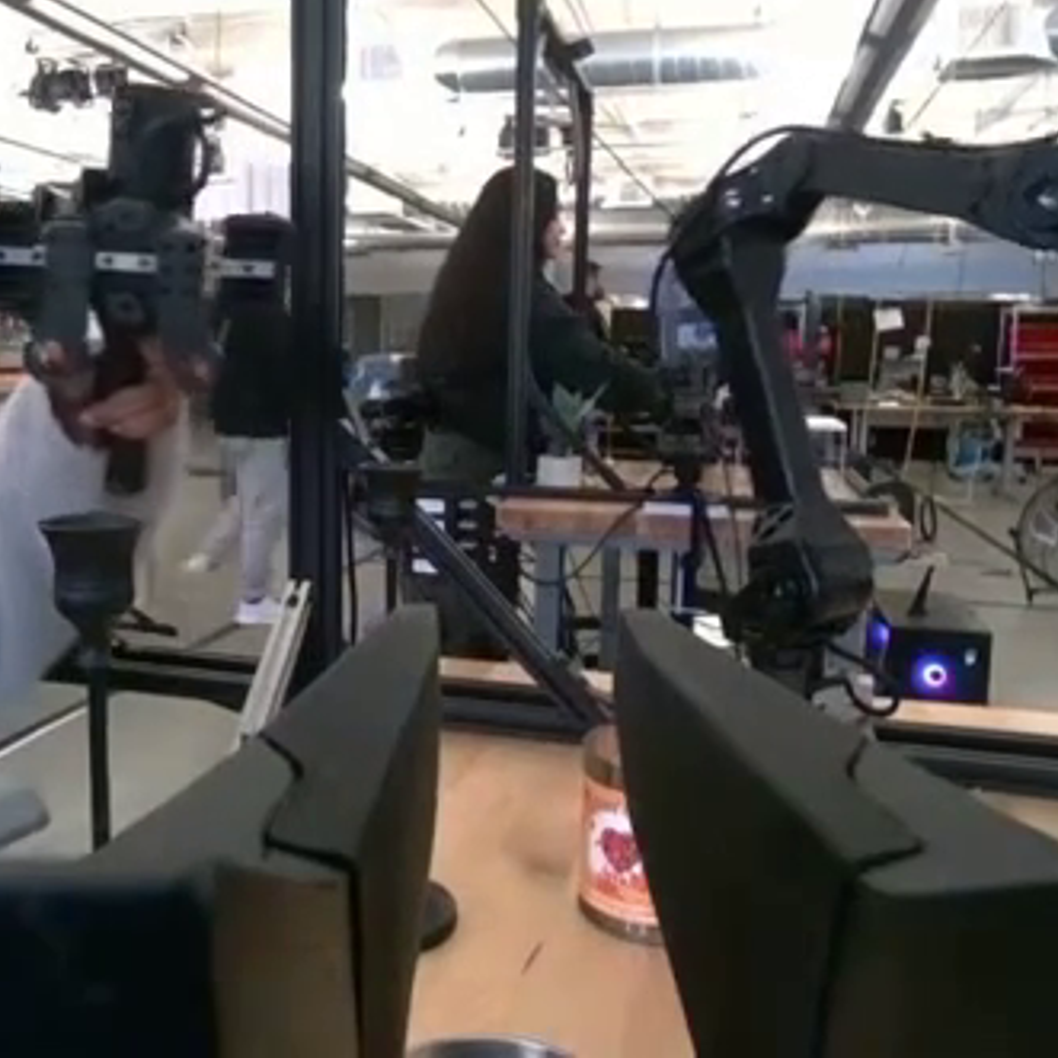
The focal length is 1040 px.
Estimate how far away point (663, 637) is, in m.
0.097
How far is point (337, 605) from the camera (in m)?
0.849
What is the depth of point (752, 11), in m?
4.576
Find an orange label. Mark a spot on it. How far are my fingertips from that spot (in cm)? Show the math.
Where the fingertips would meet: at (540, 656), depth: about 10.9 cm
Orange label: at (612, 864), depth: about 51.3 cm
Ahead = object depth - fingertip depth = 51.3 - 10.9 = 40.4 cm
Right of the fingertips: about 7.5 cm
Down from the fingertips: about 17.2 cm
Total distance = sqrt(ahead^2 + right^2 + down^2) = sqrt(40.4^2 + 7.5^2 + 17.2^2) = 44.5 cm
